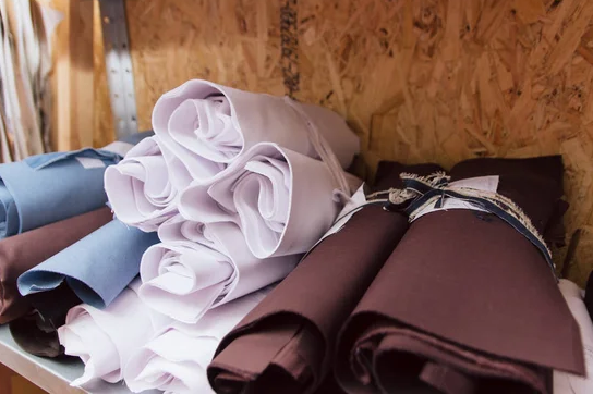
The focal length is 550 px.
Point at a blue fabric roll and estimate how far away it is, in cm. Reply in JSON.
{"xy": [93, 265], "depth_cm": 66.6}
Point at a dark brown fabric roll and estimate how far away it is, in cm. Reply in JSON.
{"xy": [45, 321], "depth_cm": 70.2}
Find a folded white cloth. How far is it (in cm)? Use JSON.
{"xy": [241, 125], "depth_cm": 67.4}
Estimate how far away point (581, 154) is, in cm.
81.3
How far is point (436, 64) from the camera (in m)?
0.900
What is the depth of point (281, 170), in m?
0.653
